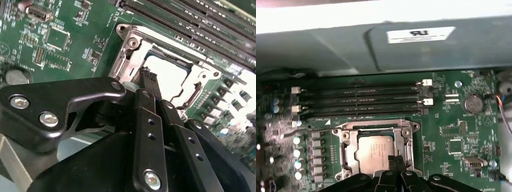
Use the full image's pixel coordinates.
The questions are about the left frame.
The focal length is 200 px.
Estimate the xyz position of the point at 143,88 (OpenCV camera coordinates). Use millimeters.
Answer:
(10, -5, 134)

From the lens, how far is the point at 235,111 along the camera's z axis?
0.672 feet

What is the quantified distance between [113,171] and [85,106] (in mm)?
41

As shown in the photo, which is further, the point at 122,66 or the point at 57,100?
the point at 122,66

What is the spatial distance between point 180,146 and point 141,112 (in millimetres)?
24

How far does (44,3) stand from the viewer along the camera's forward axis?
0.152 m

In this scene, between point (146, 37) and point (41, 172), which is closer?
point (41, 172)

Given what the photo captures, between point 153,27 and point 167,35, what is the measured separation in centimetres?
1.3

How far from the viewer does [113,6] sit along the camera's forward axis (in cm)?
15.4

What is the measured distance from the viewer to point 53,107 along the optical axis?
7.9cm

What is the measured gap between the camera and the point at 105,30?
163 mm

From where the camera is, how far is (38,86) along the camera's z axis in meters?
0.086

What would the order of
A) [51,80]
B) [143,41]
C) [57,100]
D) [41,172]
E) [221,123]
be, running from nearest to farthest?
[41,172] → [57,100] → [143,41] → [51,80] → [221,123]

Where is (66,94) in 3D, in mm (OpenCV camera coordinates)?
(-27, -1, 90)

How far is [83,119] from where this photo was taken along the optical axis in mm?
110

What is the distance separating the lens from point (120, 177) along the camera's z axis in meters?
0.070

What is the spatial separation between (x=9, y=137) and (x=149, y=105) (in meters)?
0.071

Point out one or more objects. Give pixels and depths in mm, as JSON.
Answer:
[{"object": "cpu", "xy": [168, 75], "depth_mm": 175}]
